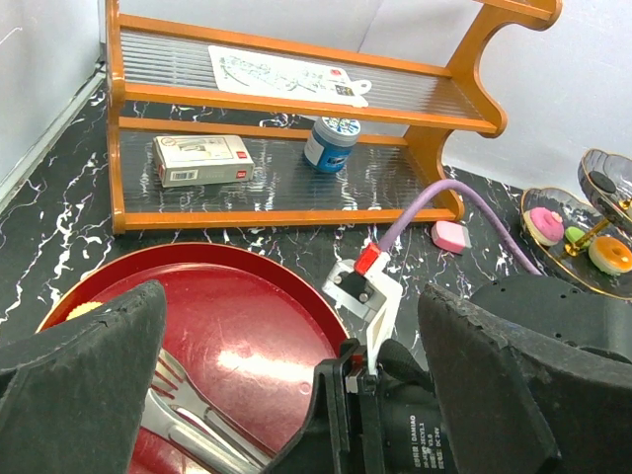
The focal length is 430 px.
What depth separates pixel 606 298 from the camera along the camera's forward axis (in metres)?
0.195

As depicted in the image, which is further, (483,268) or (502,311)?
(483,268)

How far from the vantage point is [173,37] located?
0.464m

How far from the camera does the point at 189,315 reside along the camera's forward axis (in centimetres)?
42.6

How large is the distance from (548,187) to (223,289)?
694 mm

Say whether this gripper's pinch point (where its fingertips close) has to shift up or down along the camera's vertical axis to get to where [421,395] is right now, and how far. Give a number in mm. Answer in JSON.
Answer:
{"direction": "down", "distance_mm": 75}

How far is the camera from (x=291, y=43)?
21.14 inches

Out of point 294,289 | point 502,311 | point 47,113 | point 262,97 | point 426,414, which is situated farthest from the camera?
point 47,113

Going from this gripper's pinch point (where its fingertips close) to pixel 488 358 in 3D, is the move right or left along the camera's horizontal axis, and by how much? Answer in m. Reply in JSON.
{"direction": "right", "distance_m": 0.049}

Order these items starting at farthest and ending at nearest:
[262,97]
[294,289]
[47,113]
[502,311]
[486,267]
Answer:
1. [486,267]
2. [47,113]
3. [294,289]
4. [262,97]
5. [502,311]

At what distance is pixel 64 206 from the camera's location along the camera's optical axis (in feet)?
1.504

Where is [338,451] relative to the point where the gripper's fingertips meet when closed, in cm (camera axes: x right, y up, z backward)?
(2.2, -10.3, -9.3)

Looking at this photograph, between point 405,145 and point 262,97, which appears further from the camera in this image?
point 405,145

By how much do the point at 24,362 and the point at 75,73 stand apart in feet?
2.207

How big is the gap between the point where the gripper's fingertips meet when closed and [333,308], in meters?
0.355

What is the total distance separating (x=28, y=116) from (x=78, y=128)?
5.9 centimetres

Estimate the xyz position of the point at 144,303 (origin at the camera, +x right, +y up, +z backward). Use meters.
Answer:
(-0.051, -0.020, -0.124)

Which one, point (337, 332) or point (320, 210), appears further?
point (320, 210)

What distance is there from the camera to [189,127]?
0.590 meters

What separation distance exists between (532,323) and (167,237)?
0.393m

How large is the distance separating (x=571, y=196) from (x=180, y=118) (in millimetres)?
724

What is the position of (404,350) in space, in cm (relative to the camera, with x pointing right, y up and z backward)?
(5.9, -7.6, -28.7)

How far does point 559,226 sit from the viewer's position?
71.6cm

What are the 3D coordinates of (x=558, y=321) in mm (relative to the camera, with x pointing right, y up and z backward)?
(107, -37, -192)

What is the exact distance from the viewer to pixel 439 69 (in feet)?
2.114

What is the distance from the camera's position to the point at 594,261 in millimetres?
729

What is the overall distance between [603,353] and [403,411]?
114 mm
